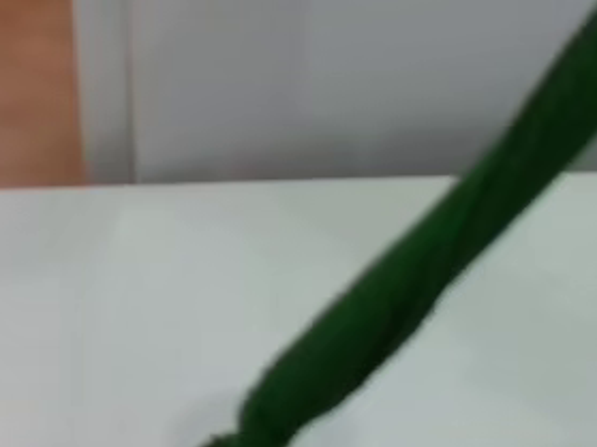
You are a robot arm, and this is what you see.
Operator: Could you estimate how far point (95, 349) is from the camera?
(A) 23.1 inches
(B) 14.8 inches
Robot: A
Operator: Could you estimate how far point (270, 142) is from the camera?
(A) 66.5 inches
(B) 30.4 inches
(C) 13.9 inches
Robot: B
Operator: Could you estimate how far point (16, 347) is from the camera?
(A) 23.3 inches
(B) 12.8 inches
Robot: A
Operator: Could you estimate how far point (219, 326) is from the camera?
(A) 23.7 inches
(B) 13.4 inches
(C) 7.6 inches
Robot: A
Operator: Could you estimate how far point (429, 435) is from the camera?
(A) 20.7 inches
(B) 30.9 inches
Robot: A
